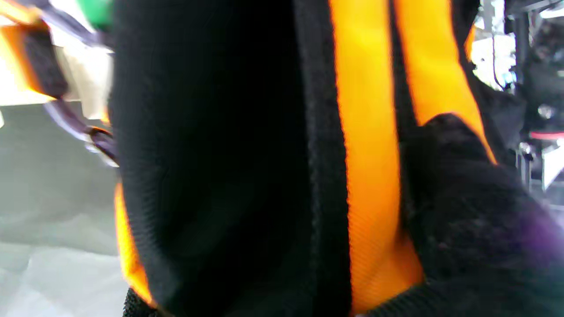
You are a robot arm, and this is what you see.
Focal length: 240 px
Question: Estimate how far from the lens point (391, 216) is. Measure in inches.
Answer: It's about 3.1 in away.

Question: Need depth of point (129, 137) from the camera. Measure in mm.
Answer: Approximately 68 mm.

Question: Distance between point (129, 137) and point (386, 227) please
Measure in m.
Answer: Somewhere around 0.083 m.

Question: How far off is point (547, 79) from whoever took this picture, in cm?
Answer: Approximately 19.0 cm.

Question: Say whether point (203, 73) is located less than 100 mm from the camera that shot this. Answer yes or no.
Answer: Yes

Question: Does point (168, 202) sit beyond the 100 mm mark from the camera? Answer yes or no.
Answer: No

